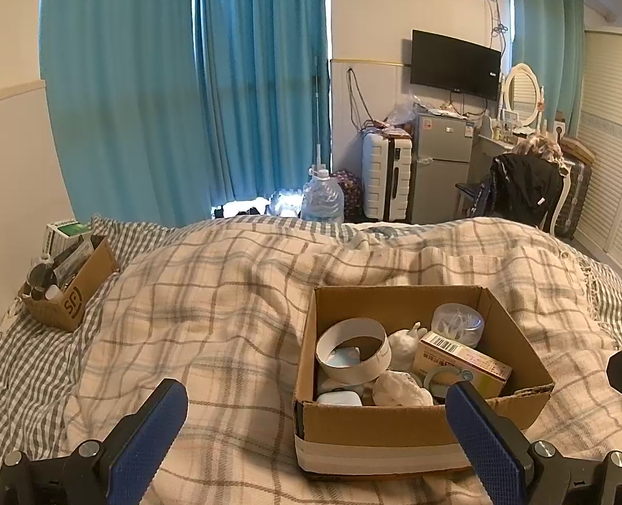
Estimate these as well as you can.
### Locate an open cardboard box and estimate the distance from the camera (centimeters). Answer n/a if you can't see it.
379,431, 19.6 centimeters

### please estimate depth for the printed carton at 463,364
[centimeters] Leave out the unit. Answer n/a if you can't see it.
27.4

